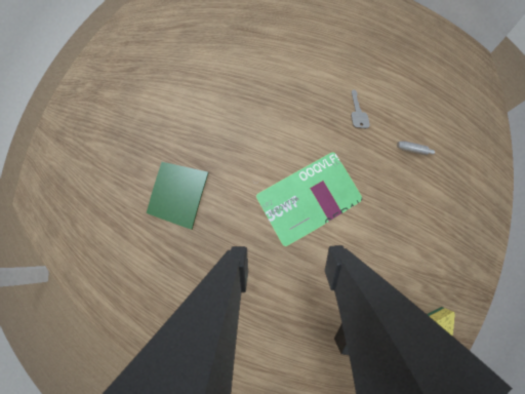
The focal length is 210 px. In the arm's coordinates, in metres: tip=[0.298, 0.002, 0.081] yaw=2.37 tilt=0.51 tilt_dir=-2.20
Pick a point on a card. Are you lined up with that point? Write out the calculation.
Card: pixel (309, 198)
Where the gripper would land: (286, 246)
Offset right in the picture ≈ 0.021 m
Offset up in the picture ≈ 0.043 m
Picture right, in the arm's axes = (cos(yaw), sin(yaw)) = (cos(2.37), sin(2.37)) = (-0.717, 0.697)
Picture up, in the arm's axes = (-sin(yaw), cos(yaw)) = (-0.697, -0.717)
Move = offset right · picture right + offset up · picture up = 0.021 · (-0.717, 0.697) + 0.043 · (-0.697, -0.717) = (-0.045, -0.016) m
New position = tip + move = (0.298, 0.002) + (-0.045, -0.016) = (0.253, -0.014) m
Distance to move = √((-0.045)² + (-0.016)²) = 0.048 m
Lined up (within 0.02 m)? 0.048 ≥ 0.02, so no
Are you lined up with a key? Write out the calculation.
Key: pixel (358, 114)
Where the gripper would land: (286, 246)
Offset right in the picture ≈ 0.080 m
Offset up in the picture ≈ 0.130 m
Picture right, in the arm's axes = (cos(yaw), sin(yaw)) = (cos(2.37), sin(2.37)) = (-0.717, 0.697)
Picture up, in the arm's axes = (-sin(yaw), cos(yaw)) = (-0.697, -0.717)
Move = offset right · picture right + offset up · picture up = 0.080 · (-0.717, 0.697) + 0.130 · (-0.697, -0.717) = (-0.148, -0.037) m
New position = tip + move = (0.298, 0.002) + (-0.148, -0.037) = (0.150, -0.035) m
Distance to move = √((-0.148)² + (-0.037)²) = 0.153 m
Lined up (within 0.02 m)? 0.153 ≥ 0.02, so no
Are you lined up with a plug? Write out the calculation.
Plug: pixel (414, 148)
Where the gripper would land: (286, 246)
Offset right in the picture ≈ 0.138 m
Offset up in the picture ≈ 0.092 m
Picture right, in the arm's axes = (cos(yaw), sin(yaw)) = (cos(2.37), sin(2.37)) = (-0.717, 0.697)
Picture up, in the arm's axes = (-sin(yaw), cos(yaw)) = (-0.697, -0.717)
Move = offset right · picture right + offset up · picture up = 0.138 · (-0.717, 0.697) + 0.092 · (-0.697, -0.717) = (-0.163, 0.030) m
New position = tip + move = (0.298, 0.002) + (-0.163, 0.030) = (0.135, 0.032) m
Distance to move = √((-0.163)² + 0.030²) = 0.166 m
Lined up (within 0.02 m)? 0.166 ≥ 0.02, so no
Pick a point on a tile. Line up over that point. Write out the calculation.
Tile: pixel (176, 194)
Where the gripper would land: (286, 246)
Offset right in the picture ≈ -0.107 m
Offset up in the picture ≈ 0.048 m
Picture right, in the arm's axes = (cos(yaw), sin(yaw)) = (cos(2.37), sin(2.37)) = (-0.717, 0.697)
Picture up, in the arm's axes = (-sin(yaw), cos(yaw)) = (-0.697, -0.717)
Move = offset right · picture right + offset up · picture up = -0.107 · (-0.717, 0.697) + 0.048 · (-0.697, -0.717) = (0.043, -0.109) m
New position = tip + move = (0.298, 0.002) + (0.043, -0.109) = (0.341, -0.107) m
Distance to move = √(0.043² + (-0.109)²) = 0.117 m
Lined up before moving (within 0.02 m)? 0.117 ≥ 0.02, so no
